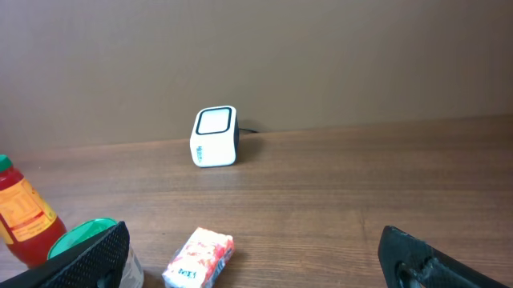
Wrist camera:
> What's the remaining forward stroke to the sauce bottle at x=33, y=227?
181 mm.
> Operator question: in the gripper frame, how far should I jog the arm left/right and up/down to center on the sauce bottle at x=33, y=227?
284 mm to the left and 165 mm down.
